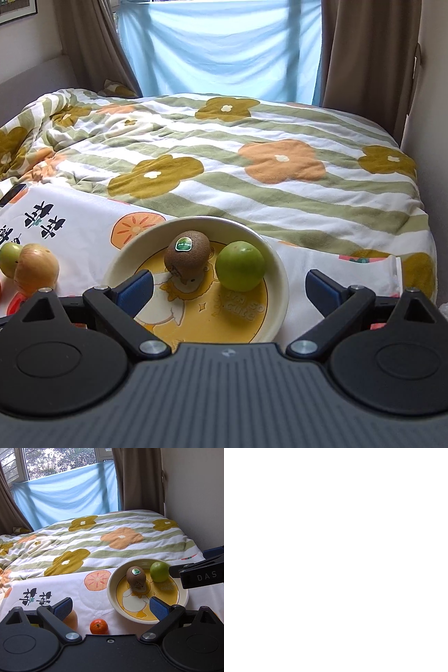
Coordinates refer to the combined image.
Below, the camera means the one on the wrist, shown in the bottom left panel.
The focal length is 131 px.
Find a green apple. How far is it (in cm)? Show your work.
Position in the image: (159, 571)
Edge pixels: (158, 582), (160, 561)
Span in the image = √((160 - 158)² + (582 - 561)²) = 21 px
True span ≈ 5.4 cm
Depth = focal length × true span / span in the image = 131 × 5.4 / 21 = 33.7 cm
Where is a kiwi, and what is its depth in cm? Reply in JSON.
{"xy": [136, 576], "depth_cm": 31.3}
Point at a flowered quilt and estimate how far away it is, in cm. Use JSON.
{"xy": [95, 539], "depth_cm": 91.2}
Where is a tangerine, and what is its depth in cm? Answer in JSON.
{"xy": [99, 626], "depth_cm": 24.4}
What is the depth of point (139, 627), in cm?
25.8
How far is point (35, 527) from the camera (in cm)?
149.6
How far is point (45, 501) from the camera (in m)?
1.30
